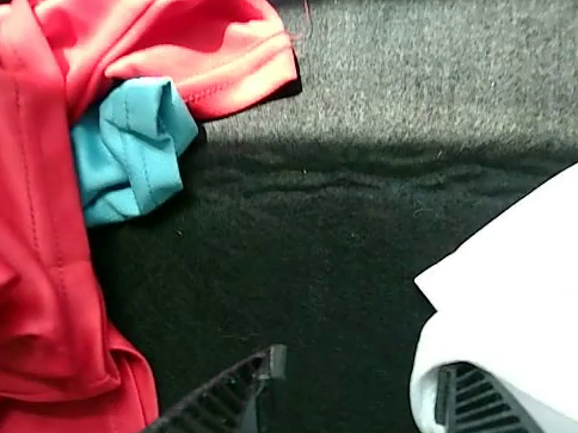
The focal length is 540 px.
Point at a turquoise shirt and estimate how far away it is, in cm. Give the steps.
Pixel: (135, 146)
Endpoints: (124, 81), (149, 212)
Apparent size = sqrt((149 - 124)^2 + (212 - 81)^2) = 133 px
Actual size ≈ 4.9 cm
Distance from the camera = focal length * actual size / apparent size = 540 * 4.9 / 133 = 19.9 cm
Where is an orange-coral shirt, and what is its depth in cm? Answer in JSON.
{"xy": [159, 43], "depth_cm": 20.8}
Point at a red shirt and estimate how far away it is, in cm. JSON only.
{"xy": [8, 289], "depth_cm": 16.0}
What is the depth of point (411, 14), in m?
0.203
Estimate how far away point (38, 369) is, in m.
0.184
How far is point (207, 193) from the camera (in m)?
0.216
